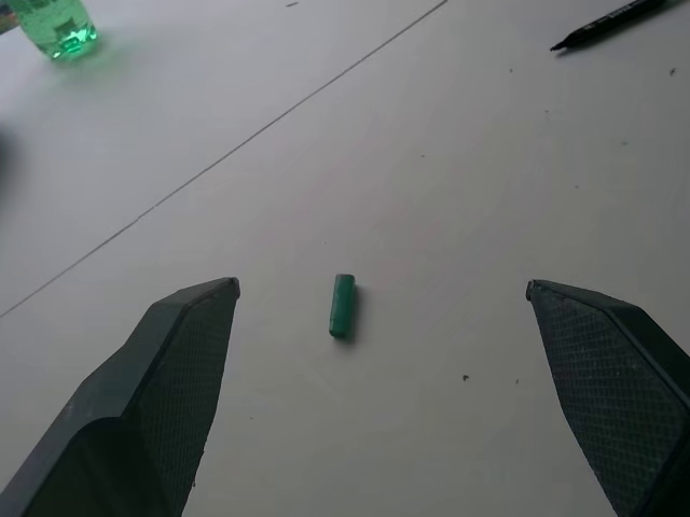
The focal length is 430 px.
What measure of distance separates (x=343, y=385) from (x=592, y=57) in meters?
0.274

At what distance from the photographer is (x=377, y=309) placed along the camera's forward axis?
0.208 m

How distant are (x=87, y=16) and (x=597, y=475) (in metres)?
0.537

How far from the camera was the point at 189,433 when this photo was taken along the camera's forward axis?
2.86 inches

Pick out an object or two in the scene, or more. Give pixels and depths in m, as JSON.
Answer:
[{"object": "cap", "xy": [341, 305], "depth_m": 0.205}]

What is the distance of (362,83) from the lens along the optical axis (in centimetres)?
30.6

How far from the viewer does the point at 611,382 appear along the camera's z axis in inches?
2.82

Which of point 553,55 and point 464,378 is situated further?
point 553,55

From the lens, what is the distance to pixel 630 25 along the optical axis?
29.6 centimetres

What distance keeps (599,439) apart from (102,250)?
0.268m

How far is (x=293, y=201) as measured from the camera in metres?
0.254

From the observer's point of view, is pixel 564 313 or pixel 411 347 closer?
pixel 564 313

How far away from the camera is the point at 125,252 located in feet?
0.831

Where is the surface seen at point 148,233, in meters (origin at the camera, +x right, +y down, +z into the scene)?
(-0.120, -0.017, 0.259)

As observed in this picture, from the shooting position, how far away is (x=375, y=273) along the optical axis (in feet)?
0.720

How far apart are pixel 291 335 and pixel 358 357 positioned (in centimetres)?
3.5

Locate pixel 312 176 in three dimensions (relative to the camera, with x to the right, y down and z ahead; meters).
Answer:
(-0.020, -0.052, 0.263)

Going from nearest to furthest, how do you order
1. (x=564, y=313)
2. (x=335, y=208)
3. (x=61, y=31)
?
(x=564, y=313)
(x=335, y=208)
(x=61, y=31)
